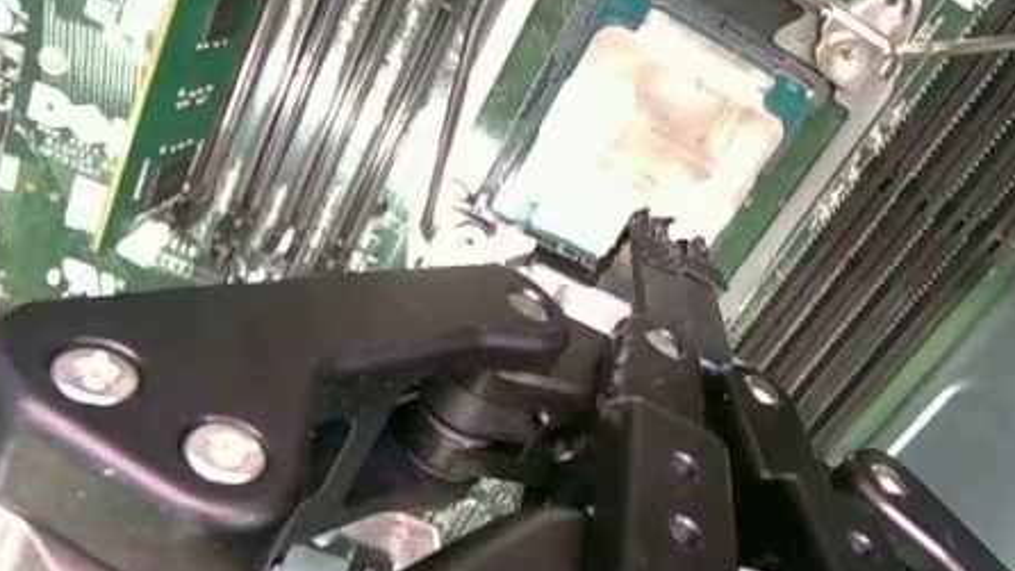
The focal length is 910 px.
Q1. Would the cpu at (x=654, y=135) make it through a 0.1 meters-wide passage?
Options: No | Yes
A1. Yes

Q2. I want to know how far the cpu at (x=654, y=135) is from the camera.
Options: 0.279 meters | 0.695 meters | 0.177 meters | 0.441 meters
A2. 0.177 meters

